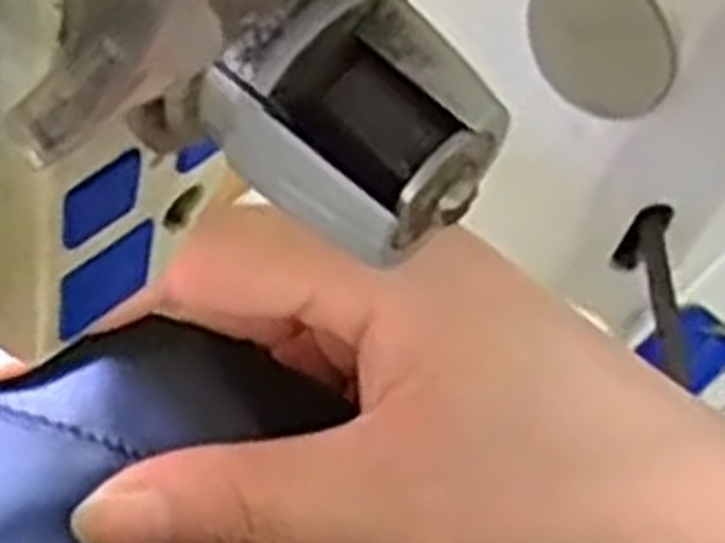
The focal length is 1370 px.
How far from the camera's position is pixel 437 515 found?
0.763 ft

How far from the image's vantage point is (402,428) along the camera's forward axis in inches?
9.16

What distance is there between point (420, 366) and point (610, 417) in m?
0.035

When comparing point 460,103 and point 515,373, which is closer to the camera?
point 460,103

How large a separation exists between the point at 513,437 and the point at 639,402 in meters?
0.026

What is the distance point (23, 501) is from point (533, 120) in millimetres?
239

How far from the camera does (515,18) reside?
1.342 feet

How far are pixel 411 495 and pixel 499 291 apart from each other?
1.49 inches

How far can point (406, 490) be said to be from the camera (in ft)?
0.762

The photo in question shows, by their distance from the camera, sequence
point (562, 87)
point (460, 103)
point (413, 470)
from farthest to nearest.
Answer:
point (562, 87), point (413, 470), point (460, 103)

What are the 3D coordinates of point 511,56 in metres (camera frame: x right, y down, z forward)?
(0.044, -0.063, 0.418)

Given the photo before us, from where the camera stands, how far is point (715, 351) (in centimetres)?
52.0

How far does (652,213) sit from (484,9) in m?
0.085

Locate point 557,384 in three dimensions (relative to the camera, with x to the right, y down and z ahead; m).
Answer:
(0.033, 0.020, 0.236)

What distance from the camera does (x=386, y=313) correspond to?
233mm

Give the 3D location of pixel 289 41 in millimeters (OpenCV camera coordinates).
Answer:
(-6, -20, 120)

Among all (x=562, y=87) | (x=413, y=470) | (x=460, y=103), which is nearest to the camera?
(x=460, y=103)

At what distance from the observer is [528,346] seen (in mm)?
235

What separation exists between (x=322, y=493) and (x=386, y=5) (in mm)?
127

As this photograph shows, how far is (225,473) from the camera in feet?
0.781

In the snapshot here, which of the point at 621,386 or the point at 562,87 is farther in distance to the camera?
the point at 562,87

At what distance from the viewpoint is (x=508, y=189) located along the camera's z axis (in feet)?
1.459

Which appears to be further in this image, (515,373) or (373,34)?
(515,373)
